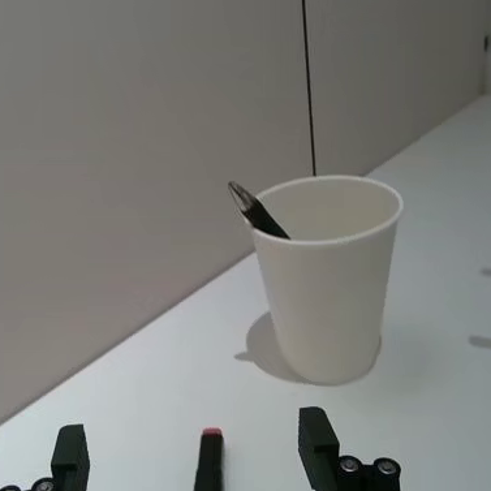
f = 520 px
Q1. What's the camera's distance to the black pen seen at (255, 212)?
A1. 28.3 centimeters

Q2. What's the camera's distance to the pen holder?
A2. 27.4 centimeters

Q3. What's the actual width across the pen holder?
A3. 7.0 centimeters

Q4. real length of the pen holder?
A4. 13.0 centimeters

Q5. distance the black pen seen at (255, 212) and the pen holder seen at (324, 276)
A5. 5.1 centimeters

